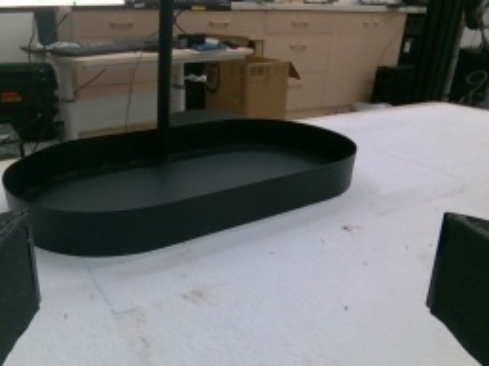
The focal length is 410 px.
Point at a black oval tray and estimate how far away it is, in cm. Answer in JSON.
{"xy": [188, 181], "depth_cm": 36.2}
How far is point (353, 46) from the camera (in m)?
3.128
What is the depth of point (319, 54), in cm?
302.6
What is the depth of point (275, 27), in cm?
278.6
